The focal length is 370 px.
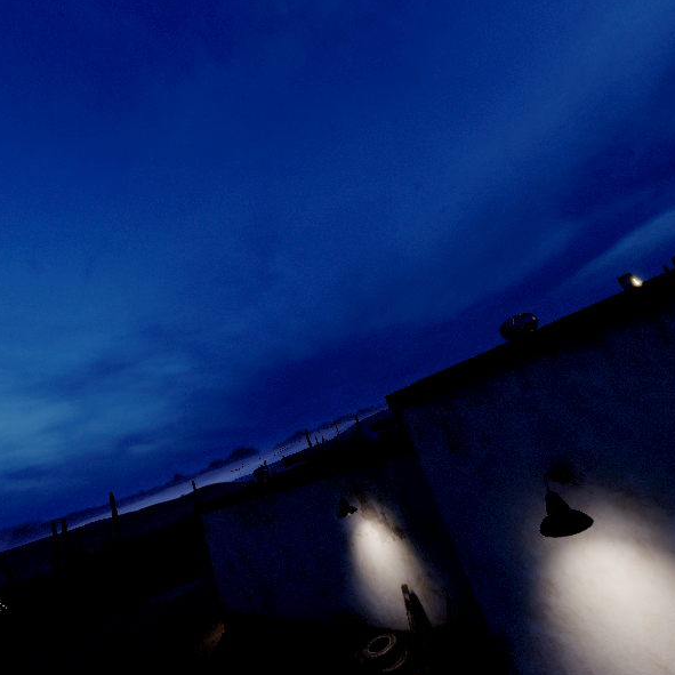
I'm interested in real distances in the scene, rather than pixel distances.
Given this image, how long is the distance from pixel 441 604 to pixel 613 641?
371 cm

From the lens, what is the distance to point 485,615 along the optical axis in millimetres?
4405

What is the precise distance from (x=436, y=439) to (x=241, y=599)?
1053 cm

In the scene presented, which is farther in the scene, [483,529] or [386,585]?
[386,585]

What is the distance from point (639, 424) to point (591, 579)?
5.55 ft

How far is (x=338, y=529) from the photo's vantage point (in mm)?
8311

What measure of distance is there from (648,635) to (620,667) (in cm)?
49

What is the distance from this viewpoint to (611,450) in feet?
11.4

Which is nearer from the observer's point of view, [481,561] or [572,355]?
[572,355]

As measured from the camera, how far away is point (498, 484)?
422 cm

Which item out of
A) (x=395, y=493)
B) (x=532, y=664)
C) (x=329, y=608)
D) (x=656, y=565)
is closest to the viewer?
(x=656, y=565)

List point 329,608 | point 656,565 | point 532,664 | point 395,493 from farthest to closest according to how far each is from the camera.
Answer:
point 329,608
point 395,493
point 532,664
point 656,565

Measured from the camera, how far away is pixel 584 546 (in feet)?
12.0

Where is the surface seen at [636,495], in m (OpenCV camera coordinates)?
(2.79, 1.47, 3.36)

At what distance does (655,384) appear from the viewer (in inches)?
127

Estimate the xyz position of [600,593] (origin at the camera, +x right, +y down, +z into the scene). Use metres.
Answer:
(2.62, 2.56, 3.59)

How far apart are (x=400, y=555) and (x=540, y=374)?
5239 mm

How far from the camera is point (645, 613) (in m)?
3.36

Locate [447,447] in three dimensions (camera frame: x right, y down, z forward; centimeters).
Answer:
(140, 140, 463)

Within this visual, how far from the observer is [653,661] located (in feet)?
10.9

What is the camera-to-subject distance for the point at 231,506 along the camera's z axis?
37.8ft

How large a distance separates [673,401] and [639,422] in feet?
1.04
